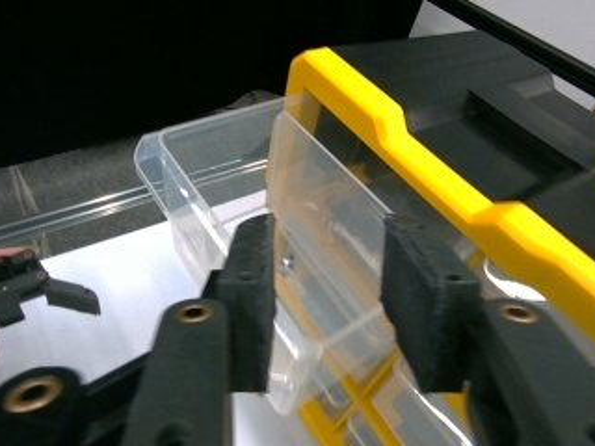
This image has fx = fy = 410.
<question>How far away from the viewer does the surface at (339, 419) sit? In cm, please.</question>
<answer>~33.9 cm.</answer>
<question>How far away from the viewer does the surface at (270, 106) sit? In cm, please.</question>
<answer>~20.6 cm.</answer>
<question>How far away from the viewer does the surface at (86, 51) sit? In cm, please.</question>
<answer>~112.3 cm.</answer>
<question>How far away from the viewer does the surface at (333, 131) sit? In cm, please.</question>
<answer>~22.5 cm.</answer>
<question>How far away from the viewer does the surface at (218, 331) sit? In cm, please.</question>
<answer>~6.5 cm.</answer>
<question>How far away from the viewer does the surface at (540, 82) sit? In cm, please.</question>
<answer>~24.4 cm.</answer>
